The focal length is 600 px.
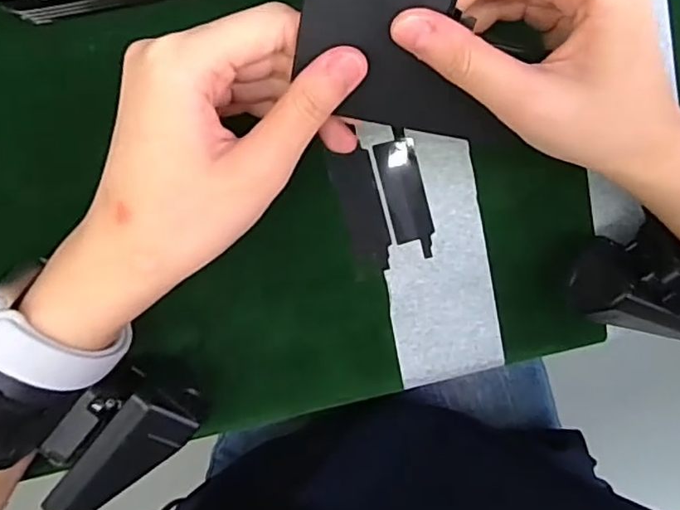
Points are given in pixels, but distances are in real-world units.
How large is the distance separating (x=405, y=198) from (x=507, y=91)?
0.100 metres

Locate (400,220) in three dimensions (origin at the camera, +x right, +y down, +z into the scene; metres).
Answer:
(0.030, -0.017, 0.287)

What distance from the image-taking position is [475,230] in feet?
0.948

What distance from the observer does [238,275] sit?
295 mm

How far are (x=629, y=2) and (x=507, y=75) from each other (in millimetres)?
43

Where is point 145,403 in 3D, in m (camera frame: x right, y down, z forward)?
(-0.074, 0.056, 0.253)

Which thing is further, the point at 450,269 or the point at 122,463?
the point at 450,269

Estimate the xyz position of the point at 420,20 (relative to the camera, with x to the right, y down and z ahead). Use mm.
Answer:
(26, -77, 189)

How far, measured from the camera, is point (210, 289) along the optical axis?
29.5 cm

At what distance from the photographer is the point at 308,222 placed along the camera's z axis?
29.0 cm

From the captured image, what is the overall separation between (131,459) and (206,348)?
0.180 feet

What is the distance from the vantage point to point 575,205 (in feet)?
0.941

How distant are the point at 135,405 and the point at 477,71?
0.596ft

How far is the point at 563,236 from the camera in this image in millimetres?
289

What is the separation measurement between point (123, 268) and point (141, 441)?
81mm

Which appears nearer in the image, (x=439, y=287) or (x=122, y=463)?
(x=122, y=463)

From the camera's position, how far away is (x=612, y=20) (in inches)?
6.95

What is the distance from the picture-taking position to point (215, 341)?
0.298 m

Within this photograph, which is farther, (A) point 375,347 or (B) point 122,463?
(A) point 375,347

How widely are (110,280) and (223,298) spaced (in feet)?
0.264

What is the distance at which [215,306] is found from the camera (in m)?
0.296
